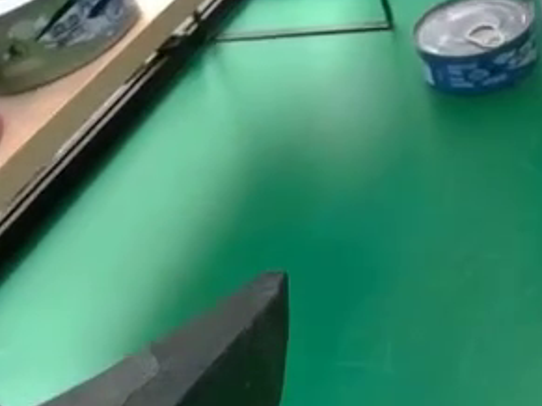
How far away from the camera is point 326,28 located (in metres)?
0.537

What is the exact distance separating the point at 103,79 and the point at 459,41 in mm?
237

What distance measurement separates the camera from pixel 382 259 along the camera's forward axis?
32.6 cm

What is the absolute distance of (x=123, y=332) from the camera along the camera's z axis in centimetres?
36.7

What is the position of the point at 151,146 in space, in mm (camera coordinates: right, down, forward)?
(-93, -46, 509)

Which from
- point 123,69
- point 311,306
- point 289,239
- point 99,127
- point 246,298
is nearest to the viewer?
point 246,298

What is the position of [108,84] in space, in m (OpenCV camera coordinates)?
(-0.068, -0.051, 0.272)

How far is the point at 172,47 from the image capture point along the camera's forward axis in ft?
1.953

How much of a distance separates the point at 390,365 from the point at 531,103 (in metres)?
0.199

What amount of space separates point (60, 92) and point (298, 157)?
190 millimetres

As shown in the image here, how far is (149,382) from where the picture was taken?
0.068 m

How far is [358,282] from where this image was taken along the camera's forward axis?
1.058 feet

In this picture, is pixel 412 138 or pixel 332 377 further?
pixel 412 138

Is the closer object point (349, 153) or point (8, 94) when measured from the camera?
point (8, 94)

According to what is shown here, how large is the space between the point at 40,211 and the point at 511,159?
13.85 inches

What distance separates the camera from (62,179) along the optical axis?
507mm

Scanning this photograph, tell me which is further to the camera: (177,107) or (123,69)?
(177,107)

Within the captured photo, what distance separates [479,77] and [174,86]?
0.958 ft

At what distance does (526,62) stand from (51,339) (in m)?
0.347

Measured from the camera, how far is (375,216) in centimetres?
35.1

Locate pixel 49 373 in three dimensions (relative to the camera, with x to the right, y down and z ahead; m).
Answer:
(-0.123, 0.096, 0.368)

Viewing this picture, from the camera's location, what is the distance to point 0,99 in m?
0.280

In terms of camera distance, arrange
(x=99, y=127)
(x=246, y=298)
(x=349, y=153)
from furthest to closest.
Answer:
(x=99, y=127) → (x=349, y=153) → (x=246, y=298)
